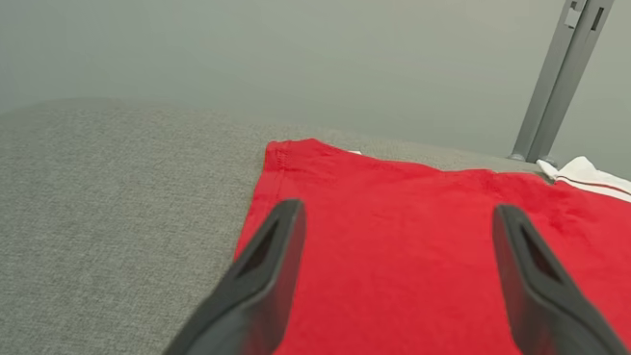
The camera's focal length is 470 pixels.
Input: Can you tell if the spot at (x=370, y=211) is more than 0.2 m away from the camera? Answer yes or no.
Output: Yes
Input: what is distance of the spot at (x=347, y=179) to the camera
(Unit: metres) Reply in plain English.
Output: It's 0.353 m away.
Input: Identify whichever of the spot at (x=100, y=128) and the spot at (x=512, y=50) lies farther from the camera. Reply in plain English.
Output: The more distant is the spot at (x=512, y=50).
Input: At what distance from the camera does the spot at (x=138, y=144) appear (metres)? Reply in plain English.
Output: The camera is 0.379 m from the spot at (x=138, y=144).
